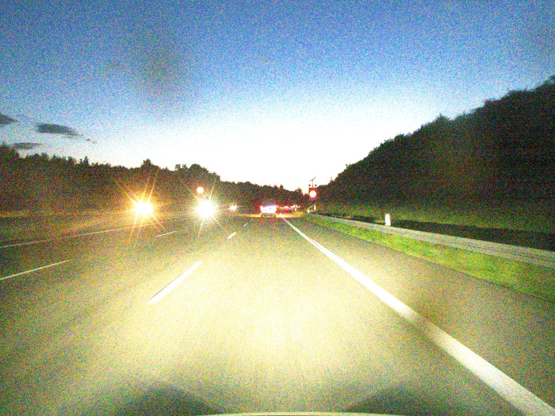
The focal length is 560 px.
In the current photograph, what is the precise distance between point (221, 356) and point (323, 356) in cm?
104

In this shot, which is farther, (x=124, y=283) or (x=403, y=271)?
(x=403, y=271)

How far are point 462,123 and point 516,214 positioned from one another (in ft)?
172

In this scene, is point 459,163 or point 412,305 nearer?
point 412,305

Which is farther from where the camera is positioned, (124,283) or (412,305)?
(124,283)

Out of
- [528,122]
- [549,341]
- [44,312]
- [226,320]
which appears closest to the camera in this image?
[549,341]

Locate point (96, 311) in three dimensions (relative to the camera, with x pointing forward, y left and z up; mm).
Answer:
(7975, 2575, -1407)

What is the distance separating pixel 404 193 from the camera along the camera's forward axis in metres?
49.8

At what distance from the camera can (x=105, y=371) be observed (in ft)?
17.0

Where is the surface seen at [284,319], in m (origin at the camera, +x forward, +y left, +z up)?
(7.67, -0.10, -1.45)

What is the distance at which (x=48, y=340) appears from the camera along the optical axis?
632 centimetres

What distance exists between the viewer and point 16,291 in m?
9.67

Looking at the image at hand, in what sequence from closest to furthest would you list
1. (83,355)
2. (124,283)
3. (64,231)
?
(83,355)
(124,283)
(64,231)

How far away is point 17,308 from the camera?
8.22 m

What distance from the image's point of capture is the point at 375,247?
70.5 ft

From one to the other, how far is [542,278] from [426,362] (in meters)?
7.34

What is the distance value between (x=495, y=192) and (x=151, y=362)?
25.9 metres

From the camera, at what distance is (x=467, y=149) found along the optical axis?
48.1 metres

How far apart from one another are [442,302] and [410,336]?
2.67 metres

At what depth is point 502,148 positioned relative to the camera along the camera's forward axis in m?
35.5

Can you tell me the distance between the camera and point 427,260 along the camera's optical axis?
53.6 ft

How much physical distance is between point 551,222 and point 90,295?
50.2 ft

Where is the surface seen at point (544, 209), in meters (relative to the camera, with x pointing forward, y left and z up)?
(19.38, -9.24, -0.05)
